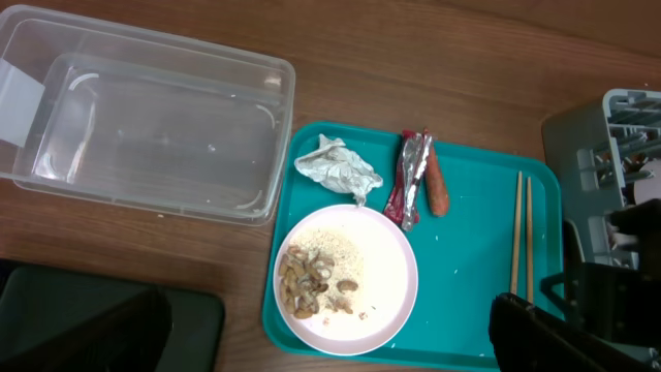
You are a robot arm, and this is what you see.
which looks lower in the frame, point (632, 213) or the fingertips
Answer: the fingertips
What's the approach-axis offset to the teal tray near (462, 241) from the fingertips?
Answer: 325 mm
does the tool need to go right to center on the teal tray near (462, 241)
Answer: yes
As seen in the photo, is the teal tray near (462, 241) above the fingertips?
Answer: yes
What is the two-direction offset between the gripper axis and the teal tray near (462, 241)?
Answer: right by 187 mm and down by 208 mm
